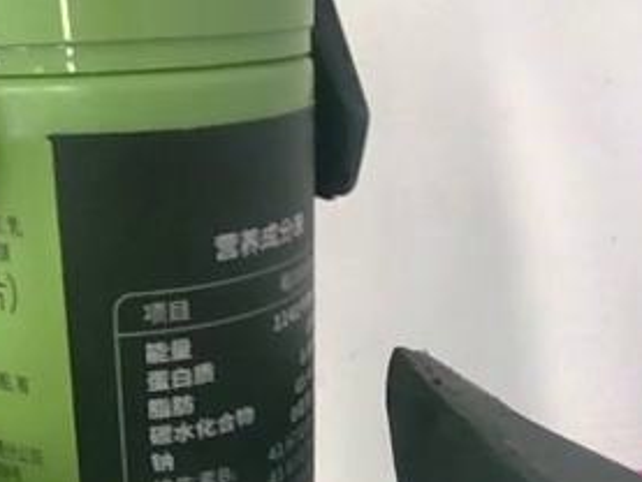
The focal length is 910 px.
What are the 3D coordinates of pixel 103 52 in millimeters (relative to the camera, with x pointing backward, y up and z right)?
(-90, 19, -22)

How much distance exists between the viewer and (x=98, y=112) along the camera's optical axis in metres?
0.09

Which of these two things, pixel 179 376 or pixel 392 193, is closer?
pixel 179 376

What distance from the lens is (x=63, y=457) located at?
101 millimetres

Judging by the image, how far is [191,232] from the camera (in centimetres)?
9.7

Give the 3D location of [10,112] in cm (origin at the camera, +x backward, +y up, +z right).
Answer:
(-9.2, 1.4, -3.2)

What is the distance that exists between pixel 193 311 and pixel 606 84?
1.439 feet

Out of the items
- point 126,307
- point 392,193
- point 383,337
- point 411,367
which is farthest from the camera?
point 392,193

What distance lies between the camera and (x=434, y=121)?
0.52 meters

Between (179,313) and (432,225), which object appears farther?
(432,225)

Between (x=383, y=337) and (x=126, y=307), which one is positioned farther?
(x=383, y=337)

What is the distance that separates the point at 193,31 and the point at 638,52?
0.45m

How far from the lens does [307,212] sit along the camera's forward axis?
11.2 cm

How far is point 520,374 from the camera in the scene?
16.91 inches

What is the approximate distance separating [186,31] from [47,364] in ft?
0.13

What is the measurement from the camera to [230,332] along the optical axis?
0.336 ft

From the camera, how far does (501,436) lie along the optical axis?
108mm

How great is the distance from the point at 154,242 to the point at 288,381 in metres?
0.03

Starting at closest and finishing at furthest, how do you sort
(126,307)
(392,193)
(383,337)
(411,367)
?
(126,307) → (411,367) → (383,337) → (392,193)

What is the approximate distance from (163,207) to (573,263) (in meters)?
0.38

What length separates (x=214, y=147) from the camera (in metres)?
0.10

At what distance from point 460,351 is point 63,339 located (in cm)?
36.1

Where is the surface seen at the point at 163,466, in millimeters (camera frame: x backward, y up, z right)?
(-102, -26, -18)
